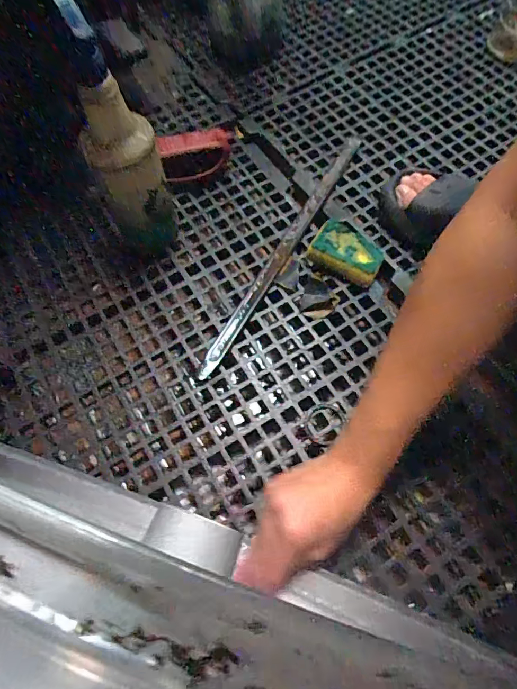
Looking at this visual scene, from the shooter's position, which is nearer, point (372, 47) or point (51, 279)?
point (51, 279)

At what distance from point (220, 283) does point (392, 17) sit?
0.680 m

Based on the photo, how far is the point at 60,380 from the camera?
20.79 inches

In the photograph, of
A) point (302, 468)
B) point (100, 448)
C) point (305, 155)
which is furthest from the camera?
point (305, 155)

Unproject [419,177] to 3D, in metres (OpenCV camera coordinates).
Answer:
(0.233, -0.242, 0.599)

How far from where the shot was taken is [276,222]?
61.9cm

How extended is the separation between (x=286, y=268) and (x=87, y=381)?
0.302 m

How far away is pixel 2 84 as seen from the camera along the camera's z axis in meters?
0.394

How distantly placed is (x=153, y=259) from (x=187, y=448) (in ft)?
0.873

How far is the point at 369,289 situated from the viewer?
560 millimetres

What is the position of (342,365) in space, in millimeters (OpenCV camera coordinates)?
(106, 26, 523)

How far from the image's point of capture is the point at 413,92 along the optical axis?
737 mm

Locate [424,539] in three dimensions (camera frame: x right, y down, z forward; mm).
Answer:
(178, 209, 443)

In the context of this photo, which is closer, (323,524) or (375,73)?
(323,524)

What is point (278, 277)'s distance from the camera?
56.9 centimetres

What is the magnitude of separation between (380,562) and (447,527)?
8.1 cm

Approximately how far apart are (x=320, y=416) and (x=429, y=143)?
1.670ft

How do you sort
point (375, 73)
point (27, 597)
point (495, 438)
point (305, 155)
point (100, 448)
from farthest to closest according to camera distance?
point (375, 73) > point (305, 155) > point (100, 448) > point (495, 438) > point (27, 597)

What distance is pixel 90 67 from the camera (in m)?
0.388

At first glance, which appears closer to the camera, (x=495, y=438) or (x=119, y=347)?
(x=495, y=438)

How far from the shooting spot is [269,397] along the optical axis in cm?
50.8

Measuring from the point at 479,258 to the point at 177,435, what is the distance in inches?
14.35

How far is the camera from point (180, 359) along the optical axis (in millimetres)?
531
